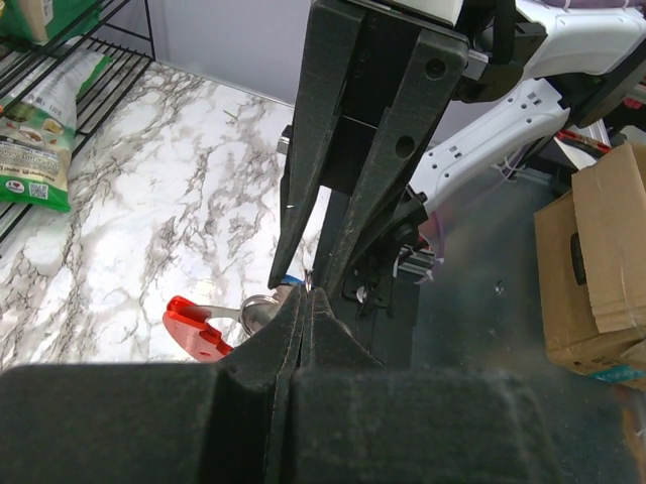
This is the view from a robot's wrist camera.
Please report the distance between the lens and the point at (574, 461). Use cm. 51.8
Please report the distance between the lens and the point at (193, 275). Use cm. 52.0
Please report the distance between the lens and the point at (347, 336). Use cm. 9.7
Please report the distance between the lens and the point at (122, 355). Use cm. 45.1
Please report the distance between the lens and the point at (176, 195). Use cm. 57.4
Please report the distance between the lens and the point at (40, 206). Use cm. 51.5
